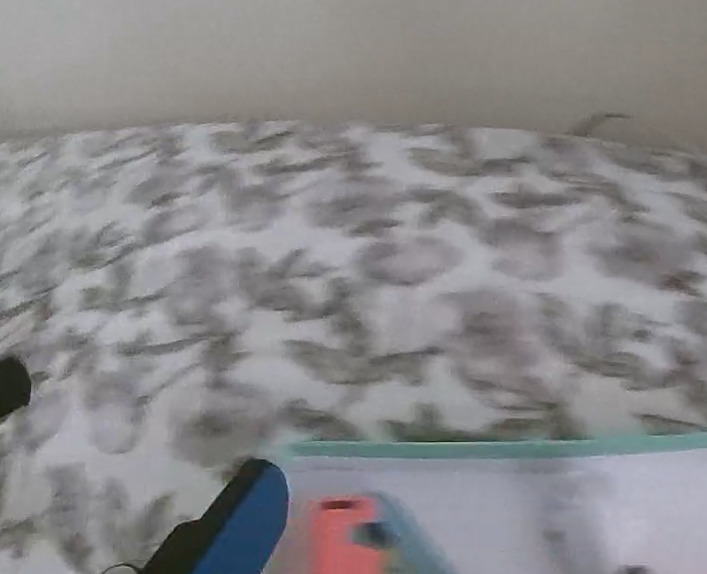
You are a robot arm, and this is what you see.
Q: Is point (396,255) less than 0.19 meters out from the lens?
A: no
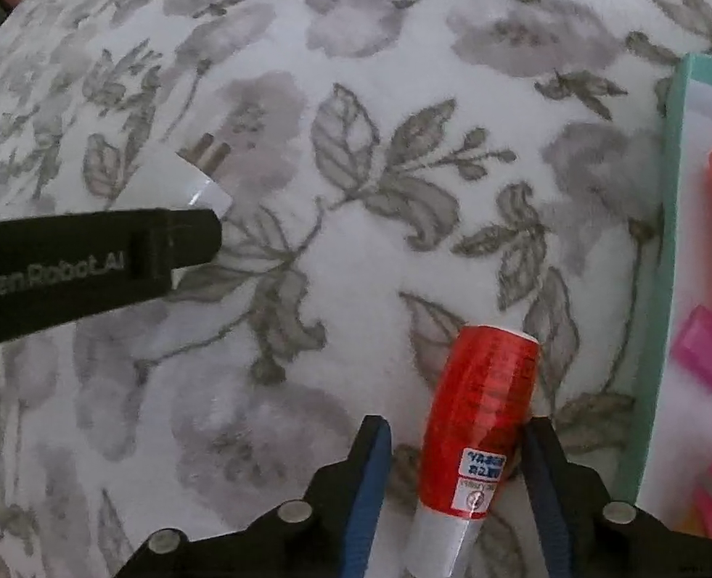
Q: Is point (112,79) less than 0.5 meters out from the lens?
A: yes
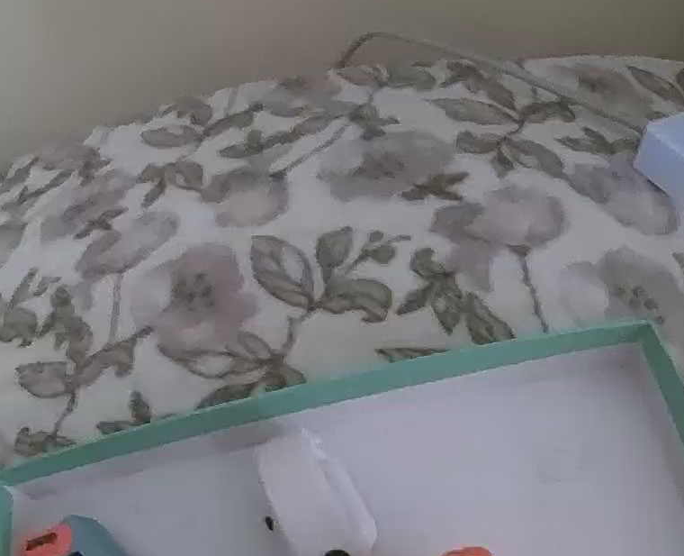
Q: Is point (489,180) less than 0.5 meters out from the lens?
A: yes
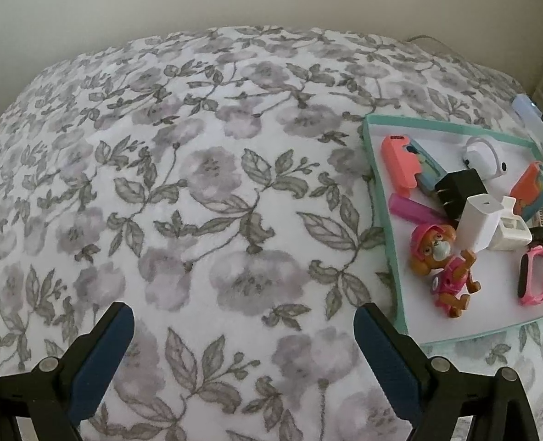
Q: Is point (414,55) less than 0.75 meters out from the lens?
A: yes
